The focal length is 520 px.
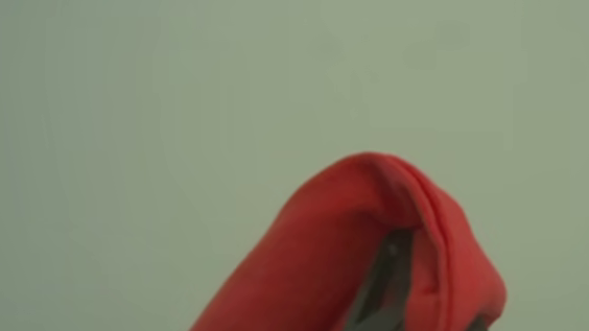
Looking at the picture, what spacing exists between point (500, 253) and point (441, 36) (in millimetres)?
230

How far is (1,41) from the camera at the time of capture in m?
0.497

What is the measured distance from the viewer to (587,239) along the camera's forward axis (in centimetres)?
50.0

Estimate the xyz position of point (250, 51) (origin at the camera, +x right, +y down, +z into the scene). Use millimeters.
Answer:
(-36, -100, 499)

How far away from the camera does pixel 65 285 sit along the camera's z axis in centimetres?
50.9

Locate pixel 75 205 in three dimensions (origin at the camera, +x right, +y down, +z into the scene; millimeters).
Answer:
(-185, 38, 506)

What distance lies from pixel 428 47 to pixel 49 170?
35.2 cm

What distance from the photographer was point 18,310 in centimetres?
50.9

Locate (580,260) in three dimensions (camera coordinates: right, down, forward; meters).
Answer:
(0.310, 0.102, 0.501)

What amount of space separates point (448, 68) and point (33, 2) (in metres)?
0.353

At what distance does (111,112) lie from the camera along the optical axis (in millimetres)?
502

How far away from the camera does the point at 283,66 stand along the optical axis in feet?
1.636

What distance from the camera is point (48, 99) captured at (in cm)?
50.1

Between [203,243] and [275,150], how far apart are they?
0.109 meters

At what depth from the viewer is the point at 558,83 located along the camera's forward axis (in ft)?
1.611

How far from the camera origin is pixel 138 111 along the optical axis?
502 mm

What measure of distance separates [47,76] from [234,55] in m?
0.151

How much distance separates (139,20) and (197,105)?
0.082 metres
